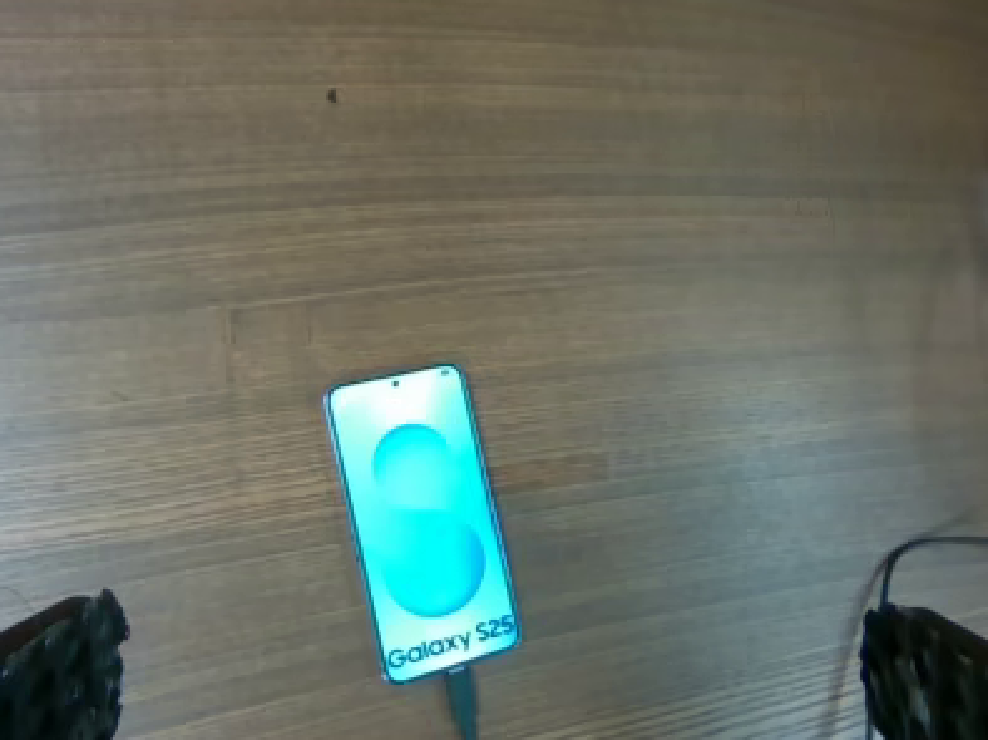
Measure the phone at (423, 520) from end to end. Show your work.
True size: about 14.3 cm
Endpoints: (392, 377), (455, 666)
Size in the image = sqrt((455 - 392)^2 + (666 - 377)^2) = 296 px
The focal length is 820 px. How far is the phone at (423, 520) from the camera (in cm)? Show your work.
Distance from the camera = focal length * true size / size in the image = 820 * 14.3 / 296 = 39.6 cm
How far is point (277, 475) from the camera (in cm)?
38.4
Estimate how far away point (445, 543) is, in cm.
39.8
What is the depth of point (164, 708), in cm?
35.5
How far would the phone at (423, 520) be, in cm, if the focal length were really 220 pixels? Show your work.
Distance from the camera = focal length * true size / size in the image = 220 * 14.3 / 296 = 10.6 cm
